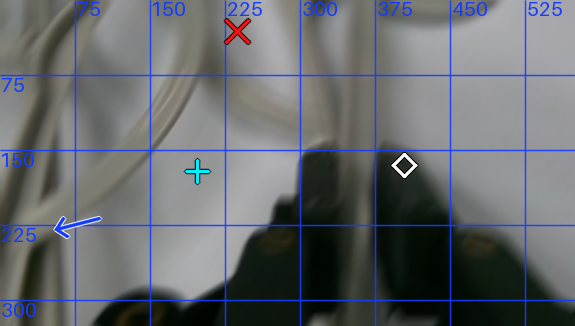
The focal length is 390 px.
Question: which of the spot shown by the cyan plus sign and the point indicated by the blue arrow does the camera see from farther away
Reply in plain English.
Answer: That would be the spot shown by the cyan plus sign.

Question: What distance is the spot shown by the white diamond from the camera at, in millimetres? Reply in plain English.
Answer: Depth: 87 mm.

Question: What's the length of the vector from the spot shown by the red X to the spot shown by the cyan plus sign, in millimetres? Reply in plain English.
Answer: Looks like 59 mm.

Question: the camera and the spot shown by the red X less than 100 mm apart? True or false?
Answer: False

